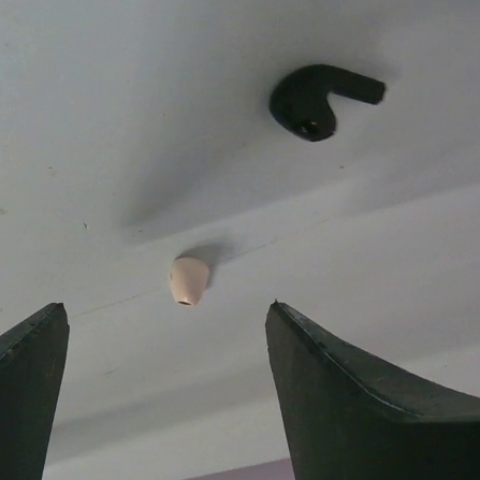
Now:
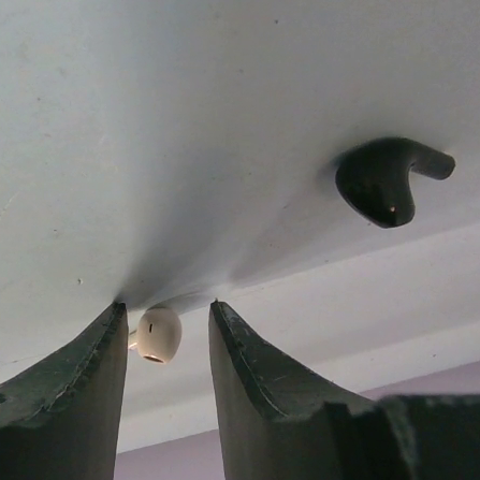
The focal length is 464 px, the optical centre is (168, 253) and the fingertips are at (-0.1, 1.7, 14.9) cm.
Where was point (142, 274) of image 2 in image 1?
[139, 219]
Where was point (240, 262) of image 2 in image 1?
[232, 208]
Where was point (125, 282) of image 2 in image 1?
[127, 228]
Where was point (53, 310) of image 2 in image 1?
[72, 259]
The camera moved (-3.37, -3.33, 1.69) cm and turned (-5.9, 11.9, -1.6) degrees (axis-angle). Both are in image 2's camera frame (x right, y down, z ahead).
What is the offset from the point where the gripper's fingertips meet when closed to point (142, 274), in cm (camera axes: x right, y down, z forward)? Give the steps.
Same point in image 1: (139, 219)
Lens distortion: small
With the camera's turn undone = (139, 219) rotated by (5.9, -11.9, 1.6) degrees = (40, 166)
Parallax in y = 166 - 274 = -108 px
Pixels from centre = 166 - 253 = -87 px
Depth = (focal length * move down - pixels from centre * move ahead) / parallax = (464 * (-3.33) - (-87) * 1.69) / (-108) = (-1545.12 - (-147.03)) / (-108) = -1398.09 / (-108) = 12.9 cm
Right of the camera = (x - centre x) * depth / focal length = (142 - 168) * 12.9 / 464 = -0.7 cm
Down from the camera = (y - centre y) * depth / focal length = (274 - 253) * 12.9 / 464 = 0.6 cm
Offset = (right, down, depth) - fingertips = (-0.7, 0.6, 12.9) - (-0.1, 1.7, 14.9) = (-0.6, -1.1, -2.0) cm
Would closing now pinch that exact spot? no
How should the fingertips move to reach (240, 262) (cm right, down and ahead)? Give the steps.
Same point in image 1: (232, 208)
Lens distortion: small
With the camera's turn undone = (232, 208) rotated by (5.9, -11.9, 1.6) degrees = (137, 160)
Parallax in x = 137 - 240 = -103 px
Pixels from centre = 137 - 168 = -31 px
Depth = (focal length * move right - pixels from centre * move ahead) / parallax = (464 * (-3.37) - (-31) * 1.69) / (-103) = (-1563.68 - (-52.39)) / (-103) = -1511.29 / (-103) = 14.7 cm
Right of the camera = (x - centre x) * depth / focal length = (240 - 168) * 14.7 / 464 = 2.3 cm
Down from the camera = (y - centre y) * depth / focal length = (262 - 253) * 14.7 / 464 = 0.3 cm
Offset = (right, down, depth) - fingertips = (2.3, 0.3, 14.7) - (-0.1, 1.7, 14.9) = (2.4, -1.4, -0.2) cm
Would closing now pinch that exact spot? maybe
